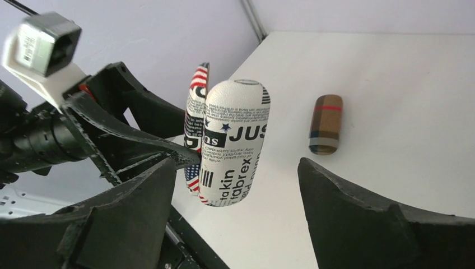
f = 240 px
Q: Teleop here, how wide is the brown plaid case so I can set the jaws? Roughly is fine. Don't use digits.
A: six centimetres
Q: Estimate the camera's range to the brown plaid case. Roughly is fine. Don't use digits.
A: fifty-four centimetres
